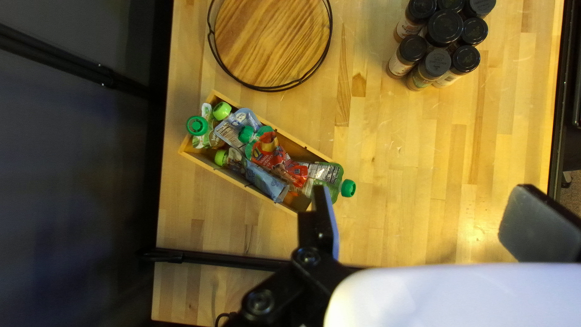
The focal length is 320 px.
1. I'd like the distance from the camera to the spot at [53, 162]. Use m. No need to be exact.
Around 0.59 meters.
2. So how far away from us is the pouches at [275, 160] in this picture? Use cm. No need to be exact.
Around 55 centimeters.
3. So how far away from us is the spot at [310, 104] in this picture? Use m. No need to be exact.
Around 0.65 meters.
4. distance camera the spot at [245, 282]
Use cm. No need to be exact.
Around 67 centimeters.
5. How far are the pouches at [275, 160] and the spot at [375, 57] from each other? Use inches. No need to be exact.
Around 12 inches.
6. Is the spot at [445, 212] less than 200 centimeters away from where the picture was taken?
Yes.
